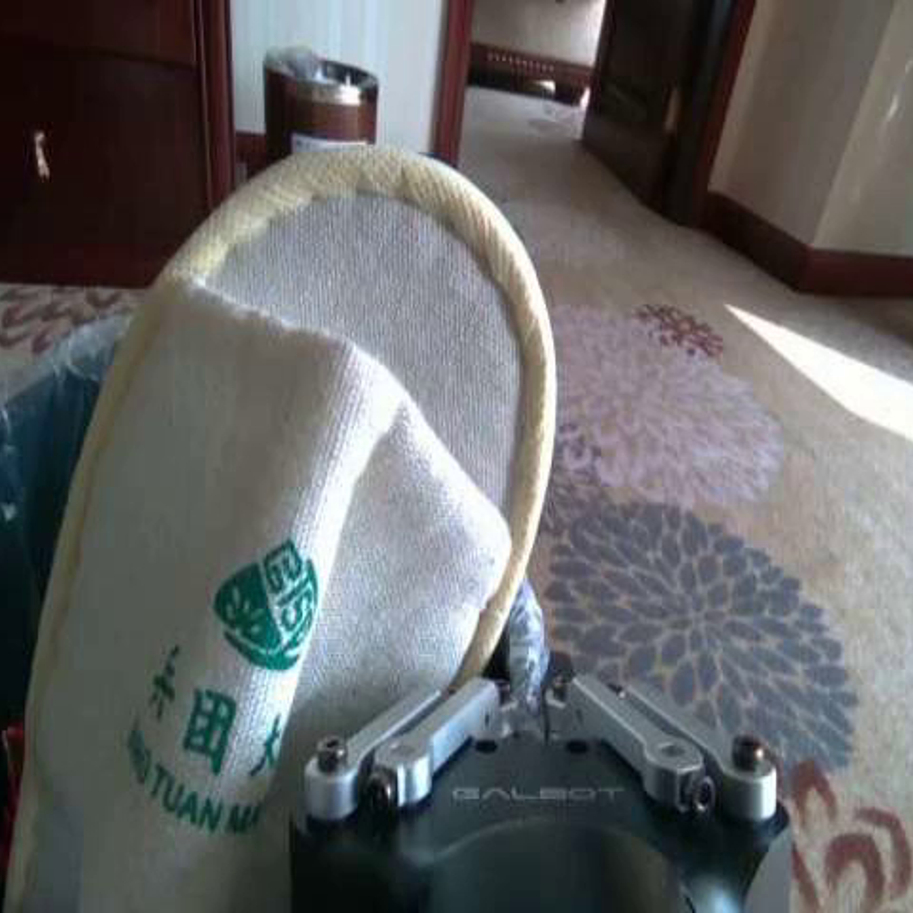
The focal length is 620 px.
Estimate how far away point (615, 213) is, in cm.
190.0
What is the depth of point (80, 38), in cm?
90.3
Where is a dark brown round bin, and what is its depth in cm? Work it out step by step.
Pixel: (320, 113)
Edge pixels: (265, 109), (375, 109)
Size in pixels = 375 - 265 = 110 px
Actual size ≈ 20.0 cm
Depth = focal length × actual size / size in pixels = 620 × 20.0 / 110 = 112.7 cm
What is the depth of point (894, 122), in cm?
161.2
